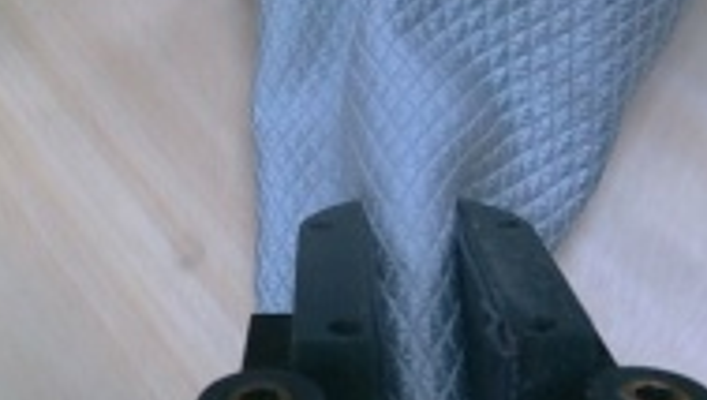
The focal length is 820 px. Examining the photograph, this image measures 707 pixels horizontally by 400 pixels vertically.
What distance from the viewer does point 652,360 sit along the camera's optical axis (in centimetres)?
12.3

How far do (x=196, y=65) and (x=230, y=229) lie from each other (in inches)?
1.30

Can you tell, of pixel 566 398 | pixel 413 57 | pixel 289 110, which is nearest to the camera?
pixel 566 398

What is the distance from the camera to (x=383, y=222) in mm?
96

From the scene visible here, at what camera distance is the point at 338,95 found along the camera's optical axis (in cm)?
11.5

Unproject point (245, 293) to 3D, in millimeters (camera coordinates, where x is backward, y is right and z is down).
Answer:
(-134, -18, 16)

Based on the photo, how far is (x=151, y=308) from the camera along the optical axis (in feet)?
0.449

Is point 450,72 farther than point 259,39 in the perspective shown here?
No

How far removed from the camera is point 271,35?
4.79 inches

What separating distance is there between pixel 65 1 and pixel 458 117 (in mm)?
97

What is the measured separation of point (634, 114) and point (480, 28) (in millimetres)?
45

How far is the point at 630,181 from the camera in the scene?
13.1cm

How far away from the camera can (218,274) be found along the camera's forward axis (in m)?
0.137

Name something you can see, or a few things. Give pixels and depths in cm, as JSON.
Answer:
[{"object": "cloth", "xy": [480, 1], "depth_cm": 10.3}]

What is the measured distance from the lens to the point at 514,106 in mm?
107

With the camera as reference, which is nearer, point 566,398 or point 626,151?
point 566,398

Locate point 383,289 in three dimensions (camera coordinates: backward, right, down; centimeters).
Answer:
(-9.2, 0.3, 1.0)

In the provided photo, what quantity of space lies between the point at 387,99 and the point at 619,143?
5.0 cm
